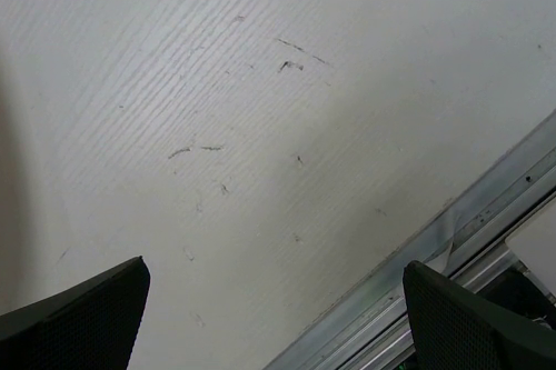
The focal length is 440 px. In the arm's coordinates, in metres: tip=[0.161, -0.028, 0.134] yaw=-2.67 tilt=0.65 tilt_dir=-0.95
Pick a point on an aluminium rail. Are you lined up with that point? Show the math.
Aluminium rail: pixel (470, 226)
Going straight down, the gripper lands at: (305, 200)
Offset right in the picture ≈ 0.105 m
Offset up in the picture ≈ -0.016 m
Picture right, in the arm's axes = (cos(yaw), sin(yaw)) = (cos(-2.67), sin(-2.67)) = (-0.891, -0.454)
Picture up, in the arm's axes = (-sin(yaw), cos(yaw)) = (0.454, -0.891)
Move = offset right × picture right + offset up × picture up = 0.105 × (-0.891, -0.454) + (-0.016) × (0.454, -0.891) = (-0.101, -0.033) m
Goal = tip + move = (0.161, -0.028) + (-0.101, -0.033) = (0.060, -0.061) m
Distance to move = √((-0.101)² + (-0.033)²) = 0.106 m
Lined up (within 0.02 m)? 0.106 ≥ 0.02, so no
